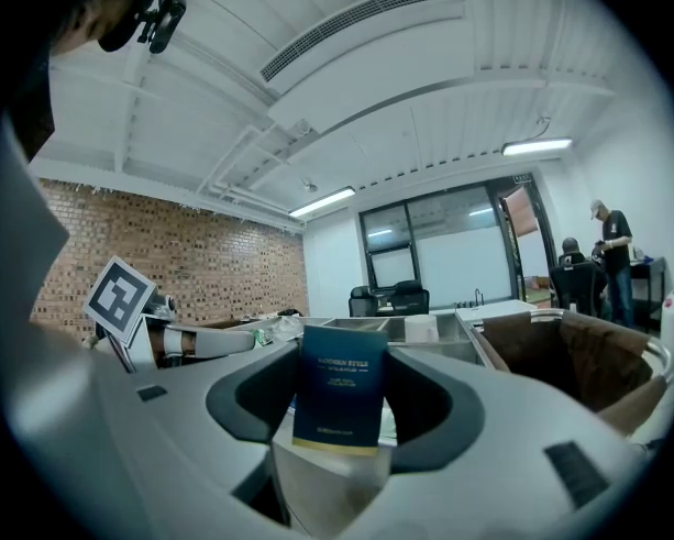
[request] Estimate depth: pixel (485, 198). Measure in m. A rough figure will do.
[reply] 2.1 m
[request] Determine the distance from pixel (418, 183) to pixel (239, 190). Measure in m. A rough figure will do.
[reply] 2.8 m
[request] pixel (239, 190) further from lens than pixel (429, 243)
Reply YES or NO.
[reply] NO
